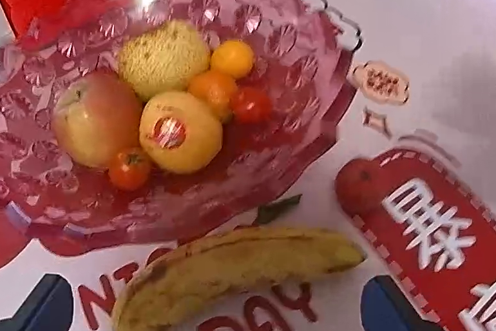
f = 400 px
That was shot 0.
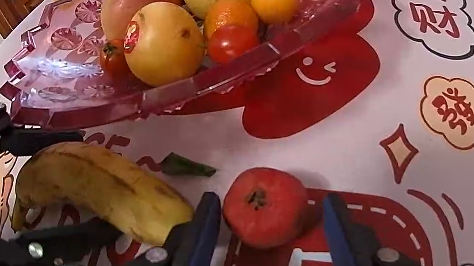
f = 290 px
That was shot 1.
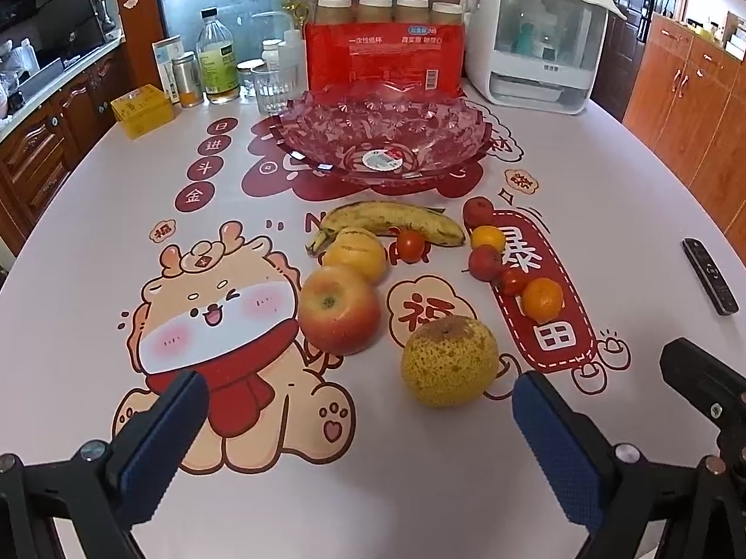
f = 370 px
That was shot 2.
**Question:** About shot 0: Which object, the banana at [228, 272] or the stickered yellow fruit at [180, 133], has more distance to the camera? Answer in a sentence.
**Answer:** Comparing how far the banana at [228, 272] and the stickered yellow fruit at [180, 133] are from the camera, the farther is the stickered yellow fruit.

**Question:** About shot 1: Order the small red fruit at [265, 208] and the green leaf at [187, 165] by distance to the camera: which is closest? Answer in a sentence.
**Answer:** Of the small red fruit at [265, 208] and the green leaf at [187, 165], the one in front from the camera's view is the small red fruit.

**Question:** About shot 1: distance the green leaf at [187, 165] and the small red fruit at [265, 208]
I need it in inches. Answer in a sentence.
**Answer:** As the crow flies, the green leaf at [187, 165] to the small red fruit at [265, 208] is 2.6 in.

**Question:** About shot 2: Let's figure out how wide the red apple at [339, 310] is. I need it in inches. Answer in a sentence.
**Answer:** The real-world width of the red apple at [339, 310] is close to 2.5 in.

